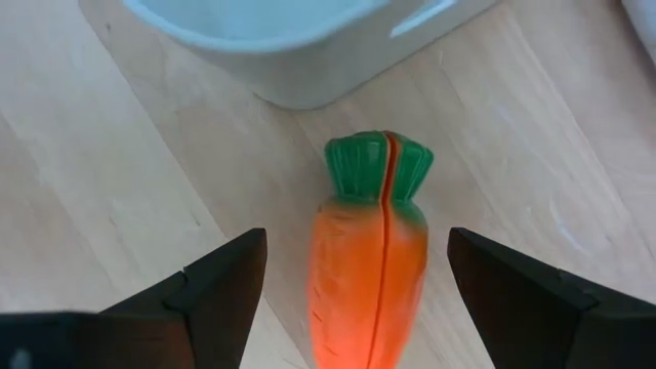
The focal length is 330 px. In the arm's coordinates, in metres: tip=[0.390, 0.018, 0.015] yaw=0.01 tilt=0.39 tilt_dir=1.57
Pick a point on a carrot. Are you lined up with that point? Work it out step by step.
Carrot: at (369, 267)
Where the gripper would land: (361, 245)
Gap right in the picture ≈ 0.001 m
Gap up in the picture ≈ -0.004 m
Picture right, in the arm's axes = (cos(yaw), sin(yaw)) = (cos(0.01), sin(0.01)) = (1.000, 0.010)
Picture up, in the arm's axes = (-sin(yaw), cos(yaw)) = (-0.010, 1.000)
Move = gap right * picture right + gap up * picture up = 0.001 * (1.000, 0.010) + (-0.004) * (-0.010, 1.000) = (0.001, -0.004) m
Goal = tip + move = (0.390, 0.018) + (0.001, -0.004) = (0.391, 0.014) m
Distance to move = sqrt(0.001^2 + (-0.004)^2) = 0.004 m
Lined up (within 0.02 m)? 0.004 < 0.02, so yes
